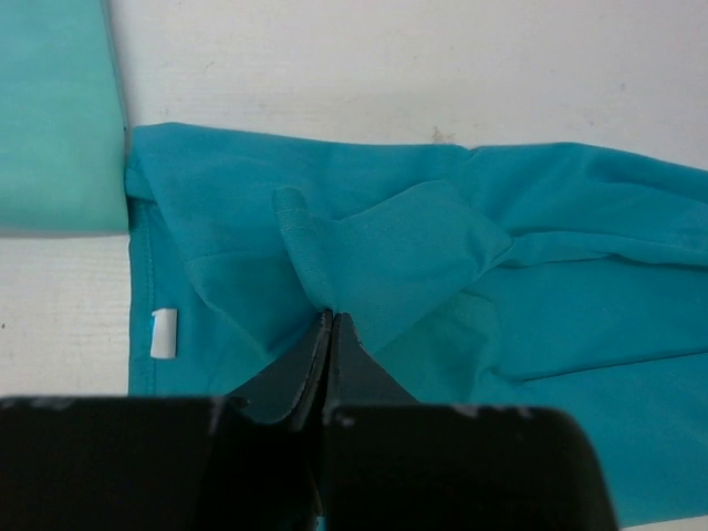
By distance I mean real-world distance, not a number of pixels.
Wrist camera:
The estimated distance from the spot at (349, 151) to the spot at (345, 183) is 2.3 centimetres.
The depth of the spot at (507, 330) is 25.0 centimetres.
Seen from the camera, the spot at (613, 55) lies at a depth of 30.3 centimetres.
